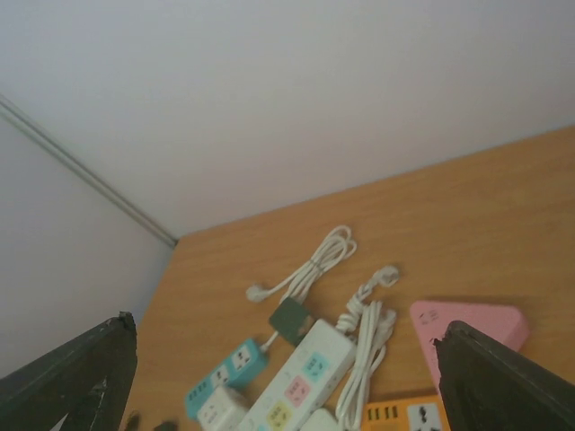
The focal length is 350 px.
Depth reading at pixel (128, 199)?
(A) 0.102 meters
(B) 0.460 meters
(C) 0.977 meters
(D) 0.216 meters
C
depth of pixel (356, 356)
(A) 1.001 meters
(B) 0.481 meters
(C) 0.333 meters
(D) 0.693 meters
B
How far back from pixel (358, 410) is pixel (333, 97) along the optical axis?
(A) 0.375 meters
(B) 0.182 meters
B
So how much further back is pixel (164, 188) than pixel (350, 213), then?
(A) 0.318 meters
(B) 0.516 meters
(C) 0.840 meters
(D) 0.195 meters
D
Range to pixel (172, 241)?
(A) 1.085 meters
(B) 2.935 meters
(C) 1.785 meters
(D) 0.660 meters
A
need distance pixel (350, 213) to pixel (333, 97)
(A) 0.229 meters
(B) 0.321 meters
A
